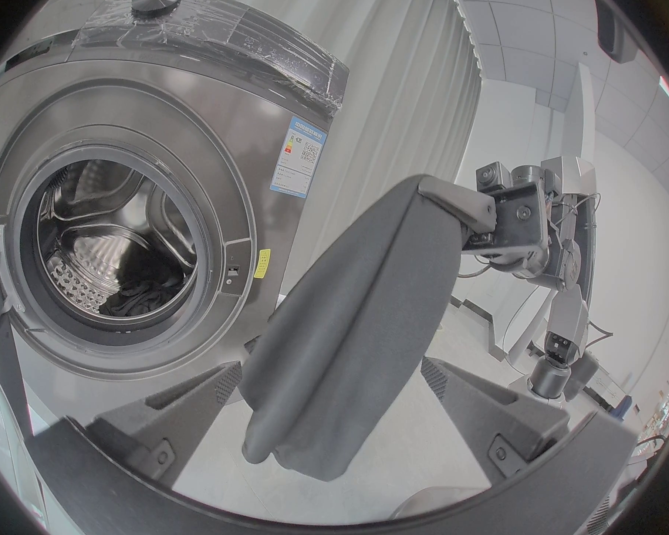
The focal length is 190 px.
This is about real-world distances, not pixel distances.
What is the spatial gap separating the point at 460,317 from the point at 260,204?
2.189m

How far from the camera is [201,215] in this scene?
0.212m

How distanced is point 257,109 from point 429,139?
4.845 ft

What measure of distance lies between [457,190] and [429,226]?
0.112ft

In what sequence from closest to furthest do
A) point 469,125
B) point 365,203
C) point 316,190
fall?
point 316,190 → point 365,203 → point 469,125

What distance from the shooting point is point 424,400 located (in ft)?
2.300

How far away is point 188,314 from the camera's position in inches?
10.19

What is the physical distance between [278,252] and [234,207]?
108mm

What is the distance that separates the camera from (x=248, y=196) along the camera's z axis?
0.239 metres

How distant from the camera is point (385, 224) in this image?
0.395ft

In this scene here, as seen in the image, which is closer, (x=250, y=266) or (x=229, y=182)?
(x=229, y=182)

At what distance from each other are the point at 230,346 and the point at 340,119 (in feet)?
3.057

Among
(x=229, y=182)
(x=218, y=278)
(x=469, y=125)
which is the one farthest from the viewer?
(x=469, y=125)

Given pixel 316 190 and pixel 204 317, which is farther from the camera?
pixel 316 190

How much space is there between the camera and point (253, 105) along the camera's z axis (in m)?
0.176

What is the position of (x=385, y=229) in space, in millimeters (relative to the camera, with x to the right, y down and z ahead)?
(33, -25, 120)

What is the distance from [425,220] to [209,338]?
386mm

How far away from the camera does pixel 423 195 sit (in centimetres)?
11.4

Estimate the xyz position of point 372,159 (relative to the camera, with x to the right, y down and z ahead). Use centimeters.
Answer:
(20.6, -57.1, 92.3)

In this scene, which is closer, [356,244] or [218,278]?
[356,244]

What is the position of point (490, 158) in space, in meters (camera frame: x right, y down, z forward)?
(1.757, -1.211, 1.611)

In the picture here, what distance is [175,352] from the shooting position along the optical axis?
270 mm

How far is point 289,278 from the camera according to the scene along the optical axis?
1025 millimetres
